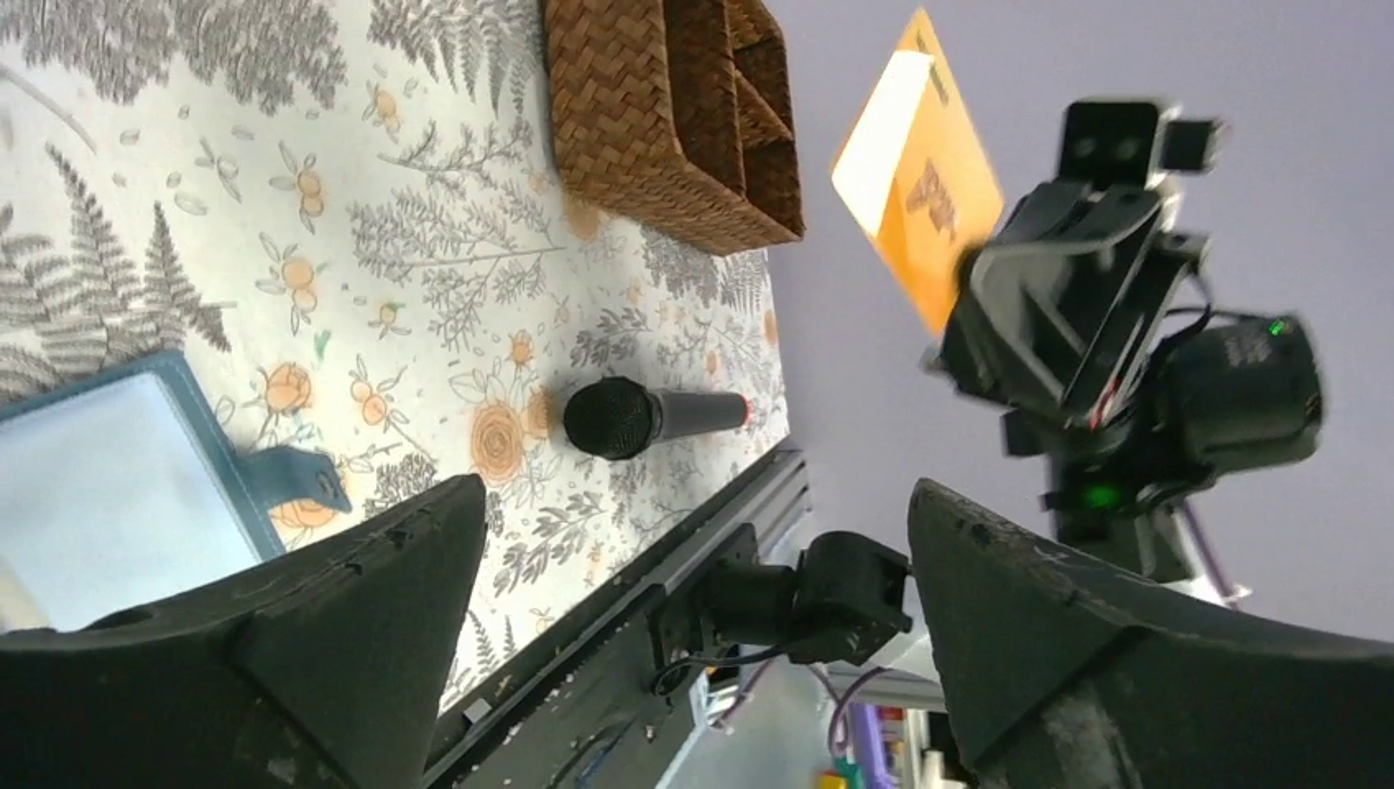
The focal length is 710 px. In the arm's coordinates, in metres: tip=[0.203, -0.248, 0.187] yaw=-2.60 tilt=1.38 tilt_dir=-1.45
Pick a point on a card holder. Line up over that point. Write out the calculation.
Card holder: pixel (137, 502)
Spot straight below the gripper: (204, 513)
Offset right in the image: about -0.018 m
Offset up in the image: about 0.001 m
Image right, in the arm's axes = (cos(yaw), sin(yaw)) = (cos(-2.60), sin(-2.60)) = (-0.857, -0.516)
Image up, in the arm's axes = (-sin(yaw), cos(yaw)) = (0.516, -0.857)
Move = offset right * image right + offset up * image up = -0.018 * (-0.857, -0.516) + 0.001 * (0.516, -0.857) = (0.016, 0.008) m
Target = tip + move = (0.203, -0.248) + (0.016, 0.008) = (0.219, -0.240) m
Distance to move = sqrt(0.016^2 + 0.008^2) = 0.018 m
Already lined up (within 0.02 m)? 0.018 < 0.02, so yes
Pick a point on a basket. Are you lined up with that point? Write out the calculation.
Basket: pixel (664, 69)
Spot straight below the gripper: (204, 513)
Offset right in the image: about 0.155 m
Offset up in the image: about 0.248 m
Image right, in the arm's axes = (cos(yaw), sin(yaw)) = (cos(-2.60), sin(-2.60)) = (-0.857, -0.516)
Image up, in the arm's axes = (-sin(yaw), cos(yaw)) = (0.516, -0.857)
Move = offset right * image right + offset up * image up = 0.155 * (-0.857, -0.516) + 0.248 * (0.516, -0.857) = (-0.005, -0.293) m
Target = tip + move = (0.203, -0.248) + (-0.005, -0.293) = (0.198, -0.541) m
Distance to move = sqrt((-0.005)^2 + (-0.293)^2) = 0.293 m
Lined up (within 0.02 m)? 0.293 >= 0.02, so no
